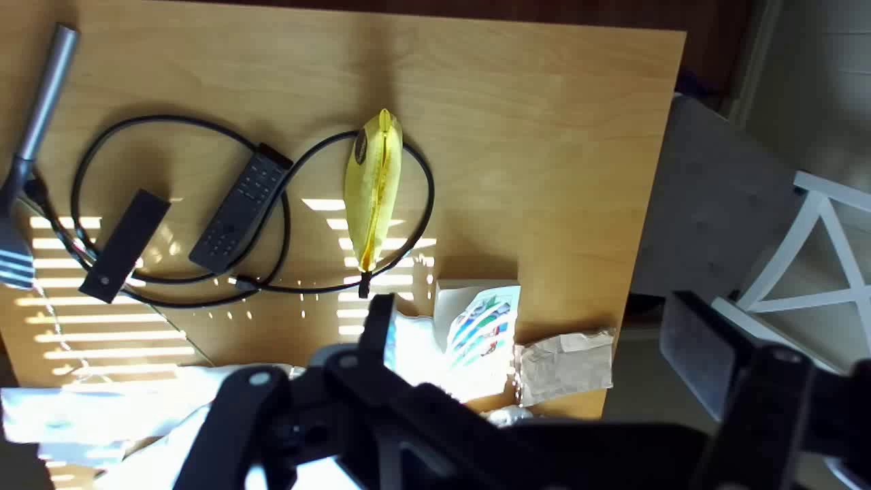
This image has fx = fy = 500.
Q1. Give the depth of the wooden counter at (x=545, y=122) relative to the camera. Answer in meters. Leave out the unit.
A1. 0.674

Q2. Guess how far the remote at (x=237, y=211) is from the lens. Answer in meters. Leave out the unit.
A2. 0.625

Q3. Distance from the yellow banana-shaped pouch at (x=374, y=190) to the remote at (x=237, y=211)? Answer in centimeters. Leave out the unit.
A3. 17.7

